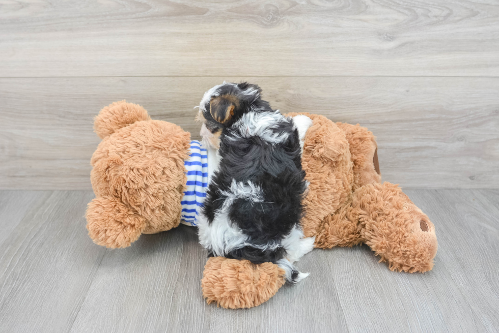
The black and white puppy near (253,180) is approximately 11.4 cm in width.
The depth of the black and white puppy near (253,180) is 49.7 cm.
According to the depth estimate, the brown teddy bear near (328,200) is 58.1 cm from the camera.
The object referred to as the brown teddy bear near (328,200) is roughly 44.8 cm long.
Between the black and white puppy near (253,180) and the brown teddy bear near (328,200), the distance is 13.6 cm.
